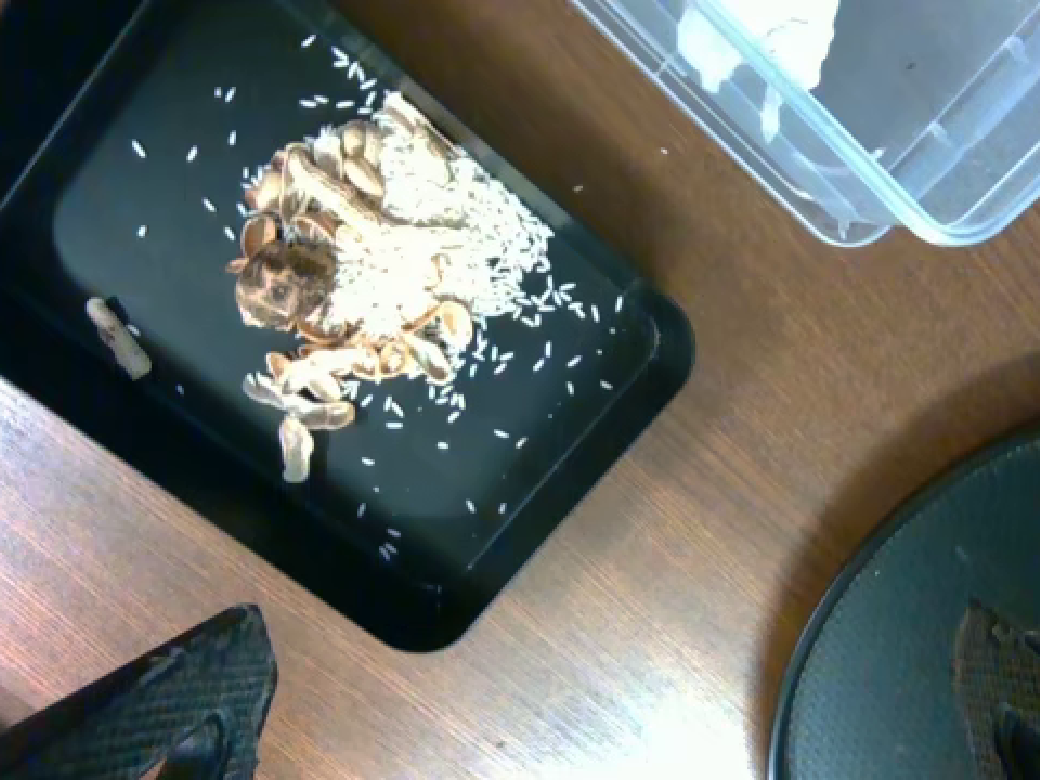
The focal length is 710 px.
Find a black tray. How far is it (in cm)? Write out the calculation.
Position in the image: (46, 191)
Endpoints: (150, 474), (419, 89)
Apparent size = sqrt((419 - 150)^2 + (474 - 89)^2) = 470 px
Physical size ≈ 19.0 cm
Depth = focal length * physical size / apparent size = 710 * 19.0 / 470 = 28.7 cm
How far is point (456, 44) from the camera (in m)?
0.292
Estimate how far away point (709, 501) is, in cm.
33.9
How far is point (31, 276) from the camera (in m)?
0.294
